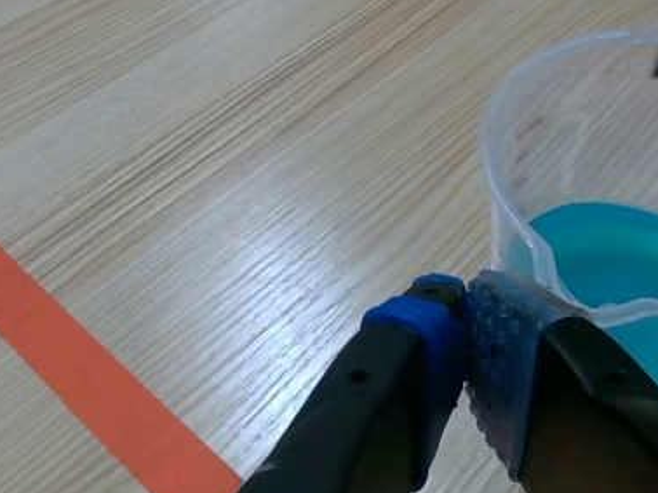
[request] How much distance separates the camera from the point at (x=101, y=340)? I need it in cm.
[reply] 23.8
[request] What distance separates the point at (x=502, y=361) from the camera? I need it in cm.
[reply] 11.7
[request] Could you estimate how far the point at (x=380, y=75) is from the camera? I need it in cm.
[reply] 31.2
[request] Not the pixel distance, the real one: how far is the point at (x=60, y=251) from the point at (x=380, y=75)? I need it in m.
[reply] 0.153
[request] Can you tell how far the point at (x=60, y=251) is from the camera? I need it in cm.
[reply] 26.5
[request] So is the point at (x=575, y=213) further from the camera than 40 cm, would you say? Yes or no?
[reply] No.
